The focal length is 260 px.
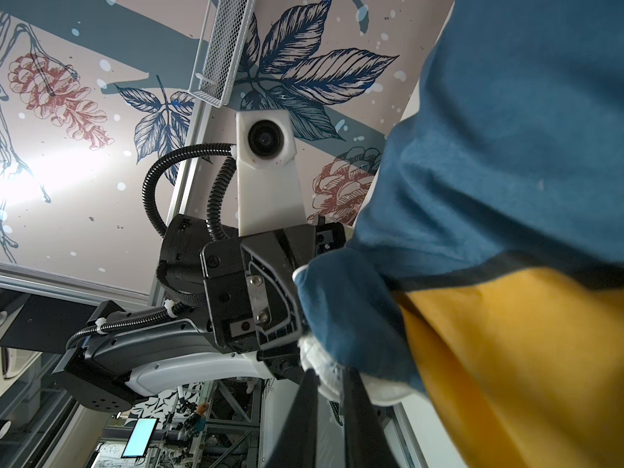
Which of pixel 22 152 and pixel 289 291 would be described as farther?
pixel 22 152

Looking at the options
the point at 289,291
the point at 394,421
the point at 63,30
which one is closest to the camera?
the point at 289,291

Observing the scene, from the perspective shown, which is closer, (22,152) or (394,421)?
(394,421)

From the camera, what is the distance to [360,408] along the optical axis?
2.85 inches

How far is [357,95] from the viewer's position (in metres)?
0.563

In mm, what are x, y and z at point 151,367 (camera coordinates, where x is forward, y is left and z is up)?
(360, 209, -163)

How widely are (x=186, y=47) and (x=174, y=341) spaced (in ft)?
1.592

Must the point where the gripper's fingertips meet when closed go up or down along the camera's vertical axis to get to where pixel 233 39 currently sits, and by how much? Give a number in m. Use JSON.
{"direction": "up", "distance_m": 0.369}

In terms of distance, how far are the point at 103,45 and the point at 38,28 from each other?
0.324 ft

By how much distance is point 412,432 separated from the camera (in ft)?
0.923

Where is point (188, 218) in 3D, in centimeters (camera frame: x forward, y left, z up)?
(25.3, 11.4, 1.3)

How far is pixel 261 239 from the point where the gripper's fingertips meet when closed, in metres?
0.093

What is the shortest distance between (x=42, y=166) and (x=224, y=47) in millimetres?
441

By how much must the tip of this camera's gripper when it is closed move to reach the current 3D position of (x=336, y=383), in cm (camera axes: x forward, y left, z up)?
(0.1, -0.2, -0.1)

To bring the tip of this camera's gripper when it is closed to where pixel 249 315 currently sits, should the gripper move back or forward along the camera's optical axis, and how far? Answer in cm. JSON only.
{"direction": "forward", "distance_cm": 9.3}

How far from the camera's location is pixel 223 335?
0.183m

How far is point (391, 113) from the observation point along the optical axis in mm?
582

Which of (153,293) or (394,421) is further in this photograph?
(153,293)

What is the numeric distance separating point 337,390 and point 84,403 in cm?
42.9

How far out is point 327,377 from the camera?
98 millimetres

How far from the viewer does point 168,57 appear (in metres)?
0.511

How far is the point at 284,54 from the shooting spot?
1.711 feet

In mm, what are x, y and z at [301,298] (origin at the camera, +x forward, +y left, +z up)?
(103, 4, -23)

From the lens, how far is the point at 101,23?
486mm

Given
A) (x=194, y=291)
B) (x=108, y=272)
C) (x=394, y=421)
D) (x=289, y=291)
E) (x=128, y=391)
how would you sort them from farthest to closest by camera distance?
(x=108, y=272) → (x=128, y=391) → (x=394, y=421) → (x=194, y=291) → (x=289, y=291)

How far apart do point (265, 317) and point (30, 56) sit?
2.202 feet

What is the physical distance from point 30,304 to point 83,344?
0.548m
